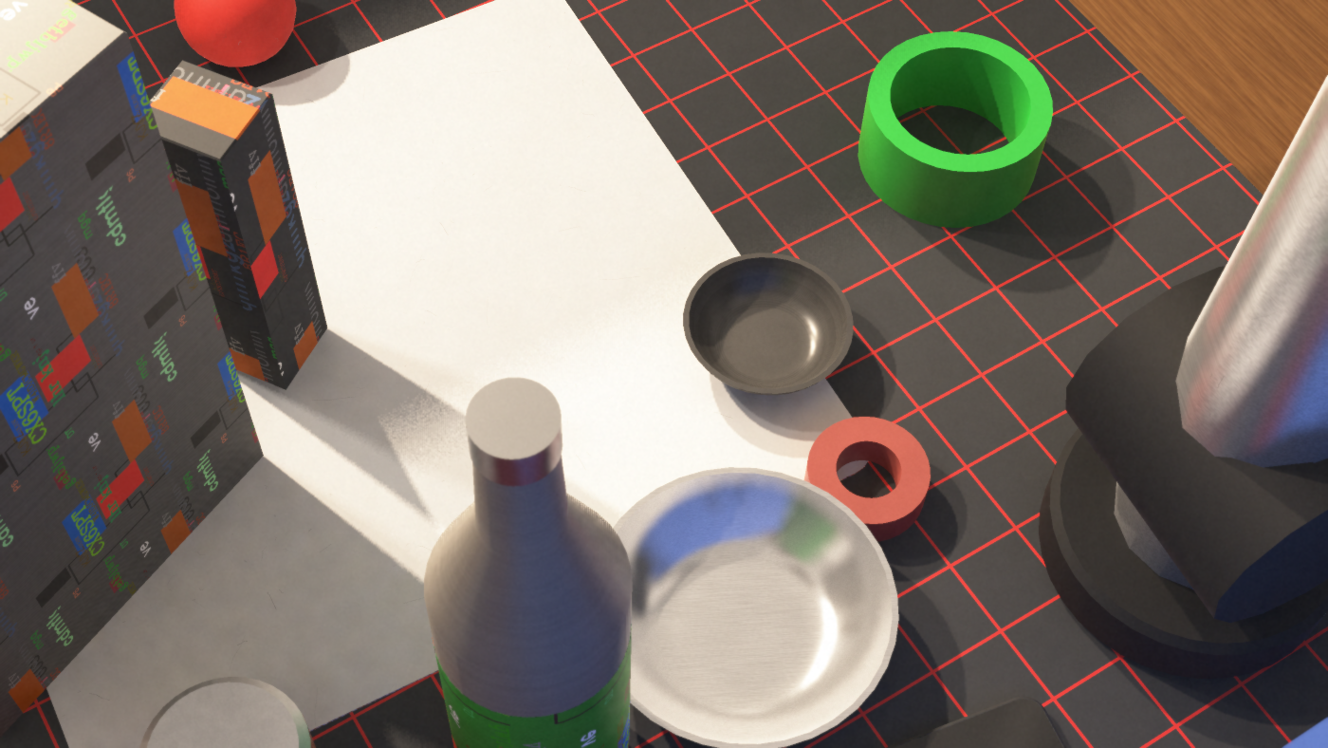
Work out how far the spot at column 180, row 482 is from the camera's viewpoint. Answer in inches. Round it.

Approximately 33 in.

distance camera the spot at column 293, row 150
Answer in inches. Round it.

Approximately 40 in.

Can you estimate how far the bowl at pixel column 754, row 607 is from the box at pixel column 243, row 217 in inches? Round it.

Approximately 12 in.

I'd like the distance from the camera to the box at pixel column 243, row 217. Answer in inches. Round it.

Approximately 32 in.

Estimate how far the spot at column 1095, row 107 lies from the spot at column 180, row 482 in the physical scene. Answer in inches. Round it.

Approximately 22 in.

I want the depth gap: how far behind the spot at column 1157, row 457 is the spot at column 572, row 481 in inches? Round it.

Approximately 5 in.

